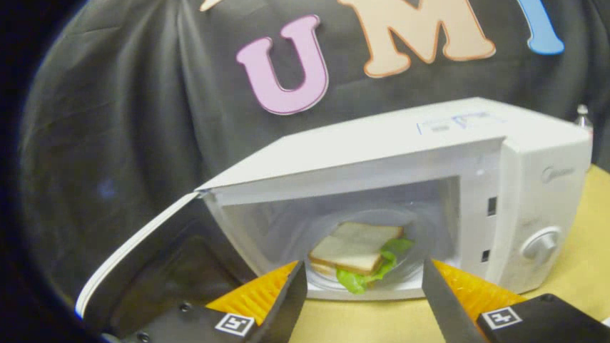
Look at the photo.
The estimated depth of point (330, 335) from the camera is 9.4 in.
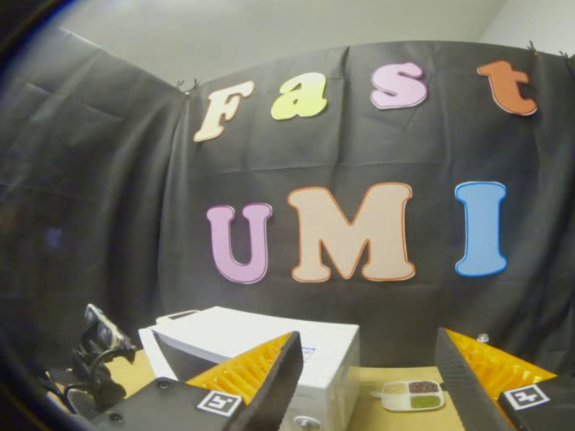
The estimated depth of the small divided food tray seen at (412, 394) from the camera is 17.7 in.
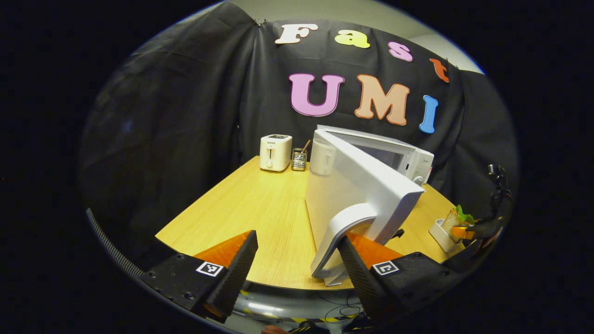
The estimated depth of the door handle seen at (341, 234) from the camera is 4.4 in.
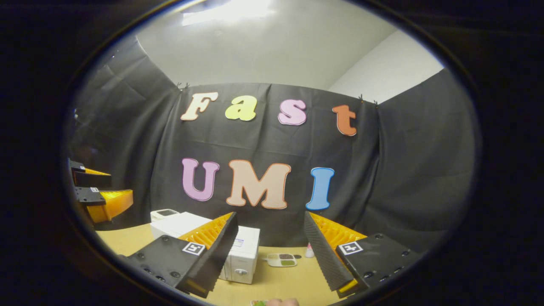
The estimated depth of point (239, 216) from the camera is 28.4 in.
